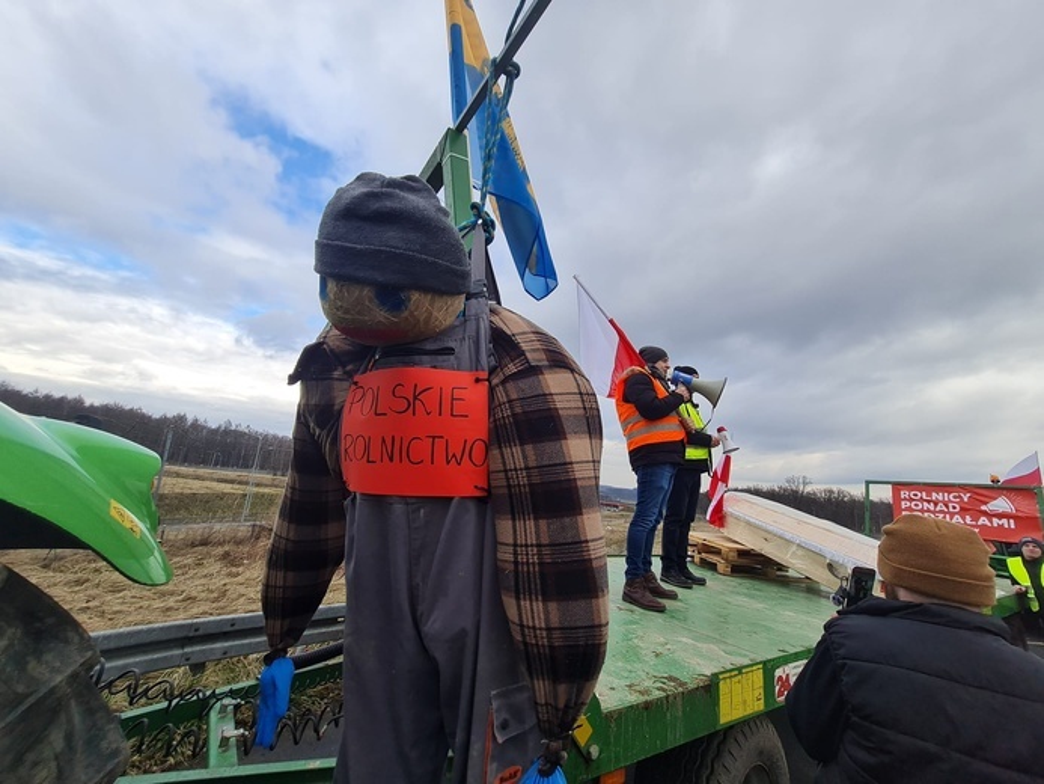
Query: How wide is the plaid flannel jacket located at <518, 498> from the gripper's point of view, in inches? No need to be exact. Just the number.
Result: 24
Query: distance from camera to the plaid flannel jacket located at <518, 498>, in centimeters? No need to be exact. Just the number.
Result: 94
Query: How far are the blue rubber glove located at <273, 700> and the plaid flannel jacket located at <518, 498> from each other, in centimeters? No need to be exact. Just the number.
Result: 64
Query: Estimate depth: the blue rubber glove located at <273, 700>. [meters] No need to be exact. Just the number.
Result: 1.15
